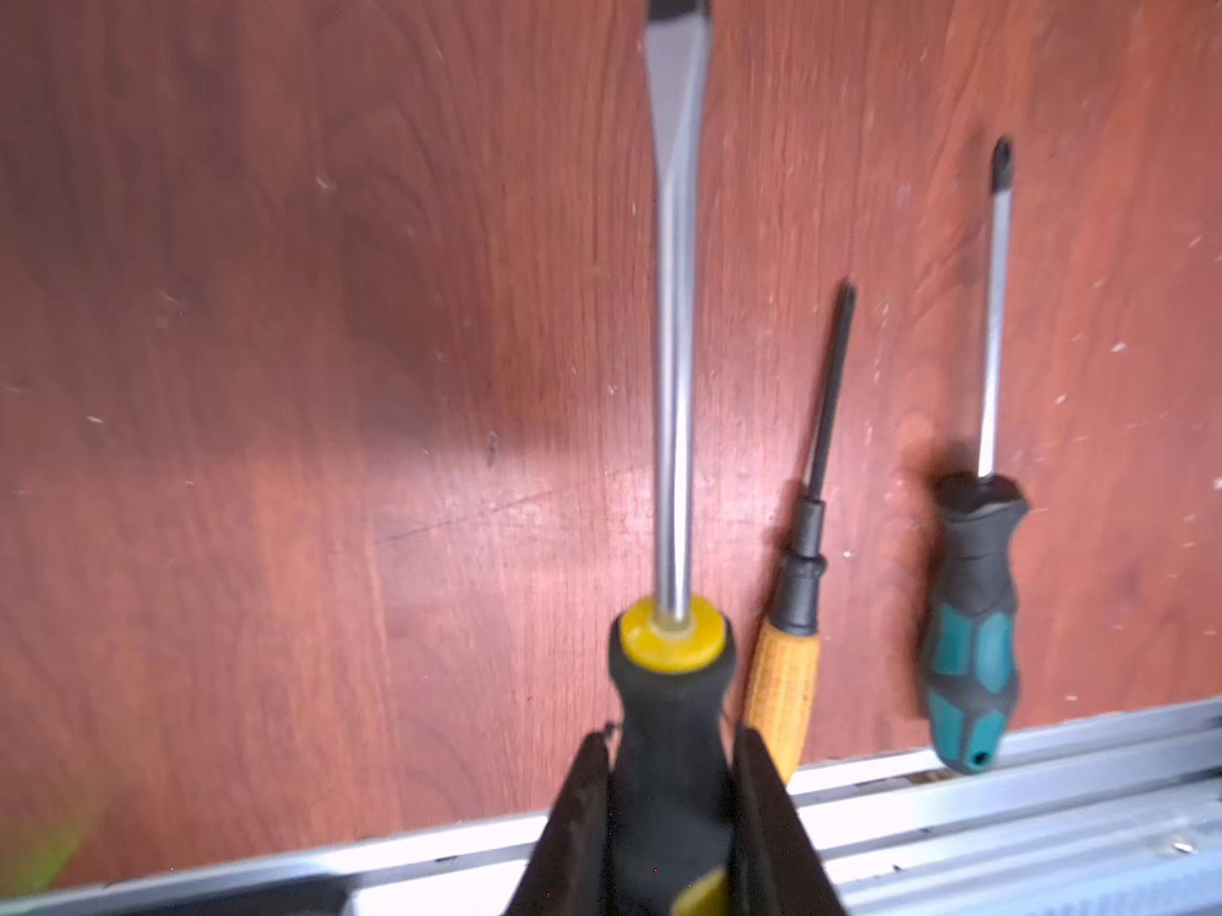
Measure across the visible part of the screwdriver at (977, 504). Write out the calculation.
True size ≈ 20.8 cm
Edge pixels: (964, 772), (996, 143)
Size in the image = √((996 − 964)² + (772 − 143)²) = 630 px
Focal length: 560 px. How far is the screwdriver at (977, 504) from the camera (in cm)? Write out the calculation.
Depth = focal length × true size ÷ size in the image = 560 × 20.8 ÷ 630 = 18.5 cm
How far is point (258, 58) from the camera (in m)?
0.134
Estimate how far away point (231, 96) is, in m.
0.135
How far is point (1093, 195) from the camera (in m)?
0.192
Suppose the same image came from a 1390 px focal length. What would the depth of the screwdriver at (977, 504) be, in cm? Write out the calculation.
Depth = focal length × true size ÷ size in the image = 1390 × 20.8 ÷ 630 = 45.9 cm
